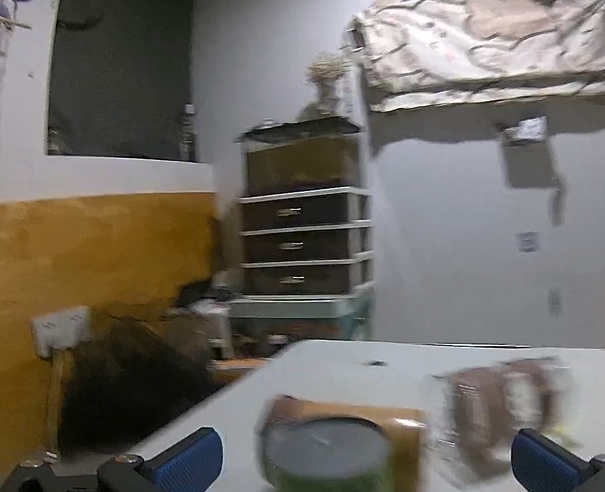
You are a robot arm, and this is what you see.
What's the z-distance of the bamboo cup @ (403,442) from the camera (millimetres)? Leave out the unit. 271
What's the z-distance of the green can @ (333,489) from the camera (millimetres)? Leave out the unit. 206
What's the z-distance of the spot at (504,290) from the camera (millimetres)? Leave out the unit. 1169
What's the z-distance of the spot at (555,200) from the camera (millimetres)? Leave out the unit. 1088
What's the z-distance of the spot at (350,243) from the camera (millimetres)? Leave out the unit. 1147
What's the z-distance of the spot at (279,45) from the camera (millimetres)? Leave out the unit. 1413
Estimate depth: the spot at (456,280). Give it in millimetres. Leave out the unit. 1231
